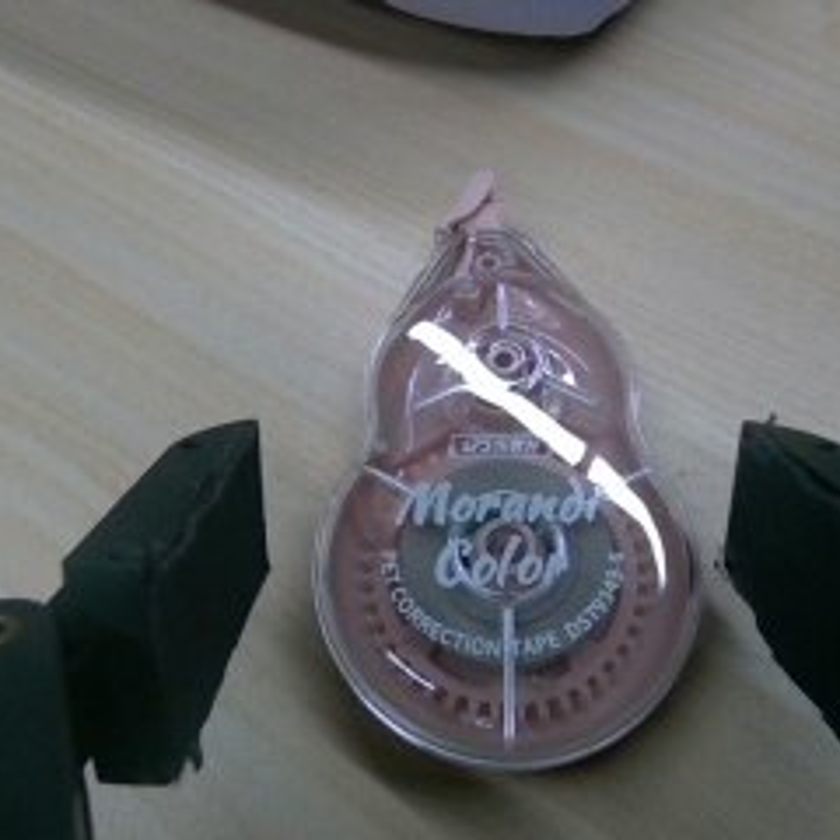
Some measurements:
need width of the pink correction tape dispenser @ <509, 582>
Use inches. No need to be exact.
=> About 2 inches.
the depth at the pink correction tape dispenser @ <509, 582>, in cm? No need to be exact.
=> About 10 centimeters.
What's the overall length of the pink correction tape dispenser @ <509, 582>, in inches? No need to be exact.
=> About 3 inches.
